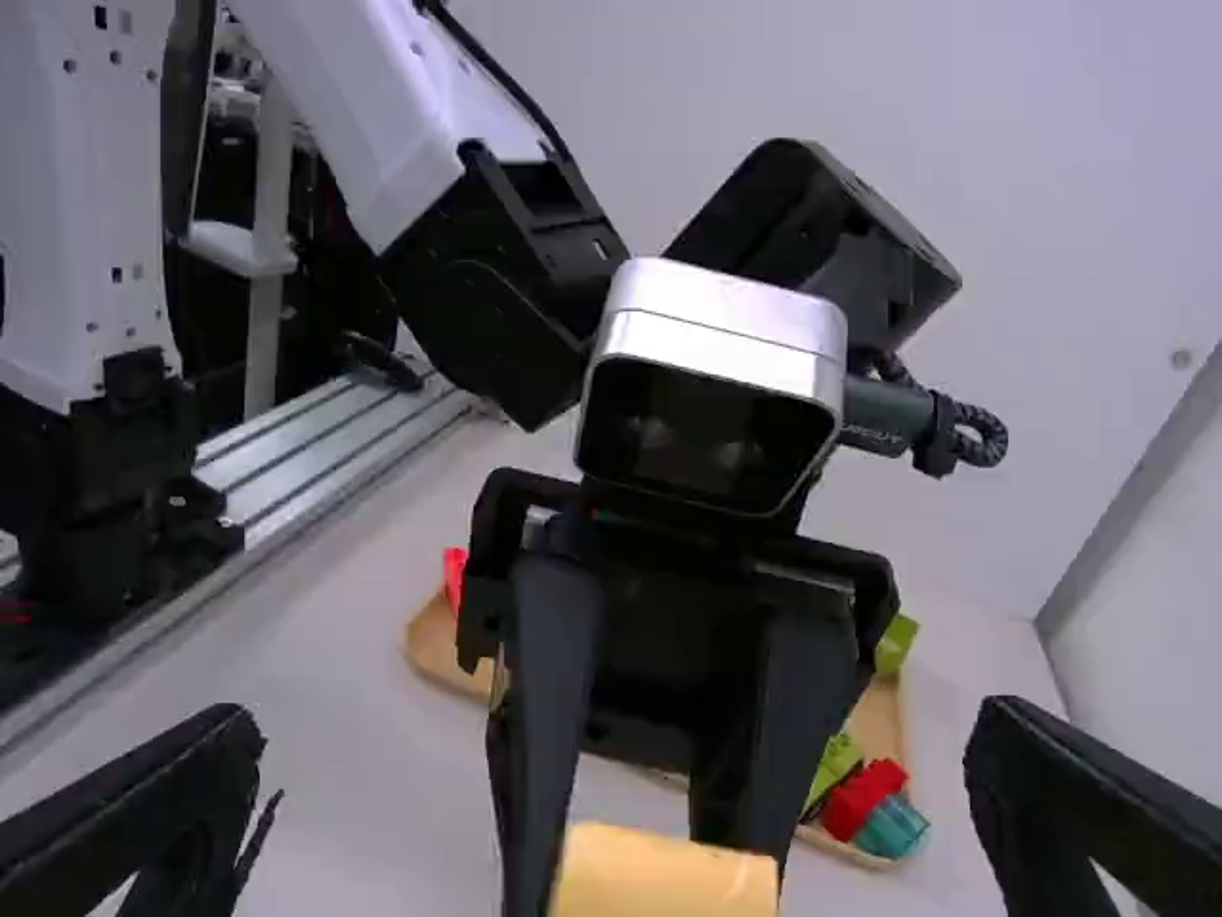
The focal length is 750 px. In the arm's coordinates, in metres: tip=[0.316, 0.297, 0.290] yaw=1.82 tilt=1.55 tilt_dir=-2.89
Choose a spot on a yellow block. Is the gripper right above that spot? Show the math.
Yellow block: at (617, 870)
Where the gripper would land: (568, 867)
Offset right in the picture ≈ 0.007 m
Offset up in the picture ≈ 0.000 m
Picture right, in the arm's axes = (cos(yaw), sin(yaw)) = (cos(1.82), sin(1.82)) = (-0.247, 0.969)
Picture up, in the arm's axes = (-sin(yaw), cos(yaw)) = (-0.969, -0.247)
Move = offset right × picture right + offset up × picture up = 0.007 × (-0.247, 0.969) + 0.000 × (-0.969, -0.247) = (-0.002, 0.007) m
New position = tip + move = (0.316, 0.297) + (-0.002, 0.007) = (0.314, 0.304) m
Distance to move = √((-0.002)² + 0.007²) = 0.007 m
Lined up (within 0.02 m)? 0.007 < 0.02, so yes
